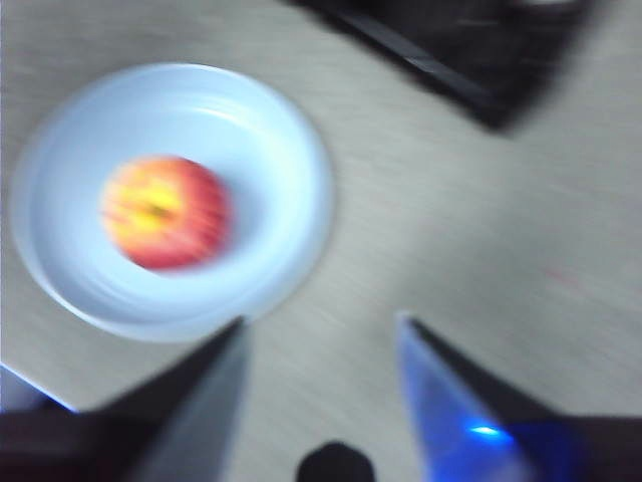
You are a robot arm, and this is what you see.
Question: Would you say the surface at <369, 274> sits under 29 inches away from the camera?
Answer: Yes.

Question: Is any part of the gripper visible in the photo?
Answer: Yes, at the bottom edge.

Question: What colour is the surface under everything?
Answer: The surface is a greyish beige.

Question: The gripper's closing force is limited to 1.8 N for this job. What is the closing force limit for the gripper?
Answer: The closing force limit is 1.8 N.

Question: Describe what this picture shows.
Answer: A red and yellow apple sits on a pale blue plate on a greyish surface, with dark gripper fingers at the bottom and a black object at the top.

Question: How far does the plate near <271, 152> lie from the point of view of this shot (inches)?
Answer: 13.6

